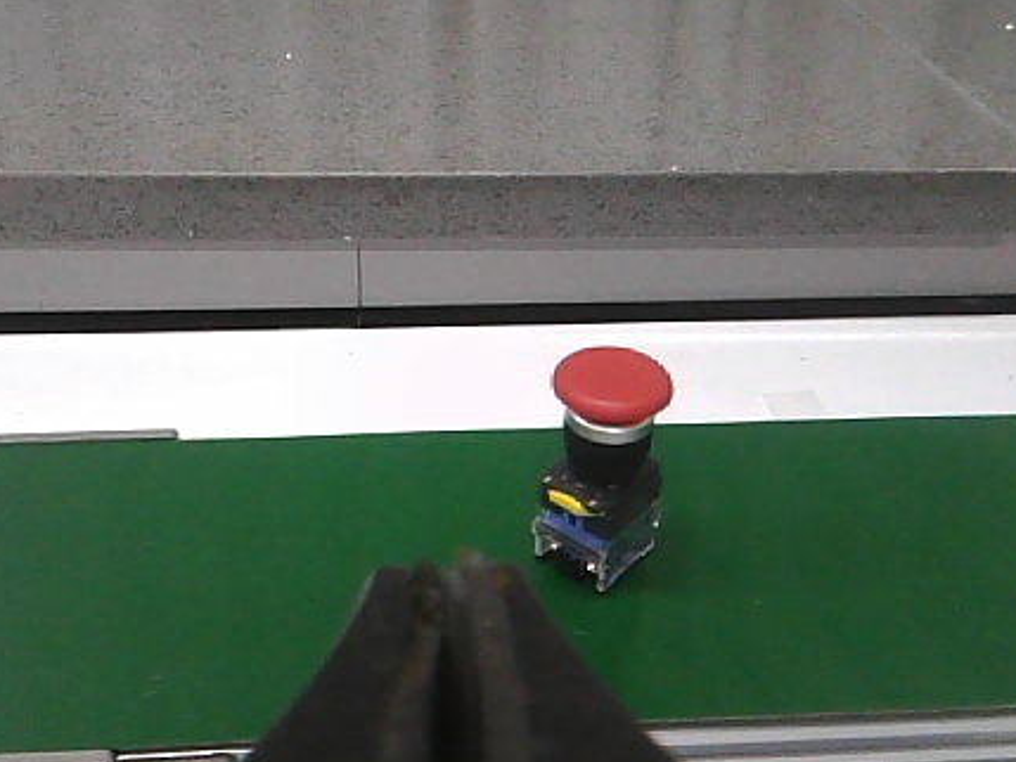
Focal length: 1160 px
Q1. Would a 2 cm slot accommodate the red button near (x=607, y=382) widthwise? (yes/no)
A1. no

